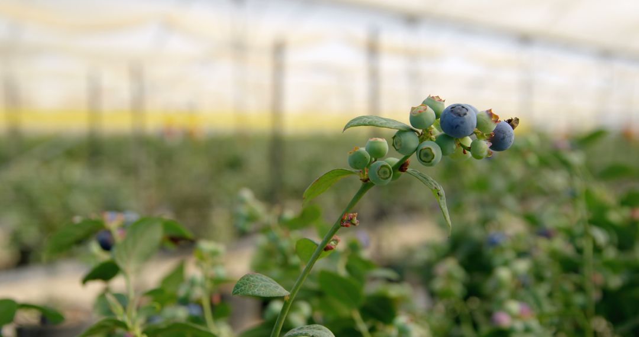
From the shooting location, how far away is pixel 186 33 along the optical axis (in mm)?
9023

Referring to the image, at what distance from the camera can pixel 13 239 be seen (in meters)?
4.75

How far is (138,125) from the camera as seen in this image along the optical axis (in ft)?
19.2

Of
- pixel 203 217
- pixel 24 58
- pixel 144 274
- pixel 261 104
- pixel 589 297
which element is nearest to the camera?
pixel 589 297

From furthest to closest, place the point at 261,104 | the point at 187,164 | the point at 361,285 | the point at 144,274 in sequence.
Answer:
the point at 261,104, the point at 187,164, the point at 144,274, the point at 361,285

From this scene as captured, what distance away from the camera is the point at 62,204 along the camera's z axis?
205 inches

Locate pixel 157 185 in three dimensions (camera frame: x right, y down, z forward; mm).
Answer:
(-2082, 217, 7270)

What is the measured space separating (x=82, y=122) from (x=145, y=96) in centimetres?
155

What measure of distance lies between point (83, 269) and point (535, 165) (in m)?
4.65

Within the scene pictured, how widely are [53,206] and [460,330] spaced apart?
4.73 meters

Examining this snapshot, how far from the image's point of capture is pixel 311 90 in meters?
16.9

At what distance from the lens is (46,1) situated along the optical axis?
7.08 metres

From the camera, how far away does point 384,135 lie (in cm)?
576

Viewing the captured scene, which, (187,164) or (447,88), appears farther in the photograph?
(447,88)

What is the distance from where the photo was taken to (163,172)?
25.3 feet

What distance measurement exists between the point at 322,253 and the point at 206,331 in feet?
0.35

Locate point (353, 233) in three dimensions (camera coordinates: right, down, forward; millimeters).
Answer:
(53, 102, 883)

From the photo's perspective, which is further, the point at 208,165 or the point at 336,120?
the point at 336,120

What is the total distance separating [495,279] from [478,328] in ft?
1.13

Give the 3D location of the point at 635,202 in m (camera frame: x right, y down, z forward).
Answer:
(0.55, 0.06, 0.98)

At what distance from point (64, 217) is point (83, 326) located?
8.94ft

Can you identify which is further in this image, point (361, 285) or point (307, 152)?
point (307, 152)

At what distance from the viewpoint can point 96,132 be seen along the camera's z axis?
11.2 meters
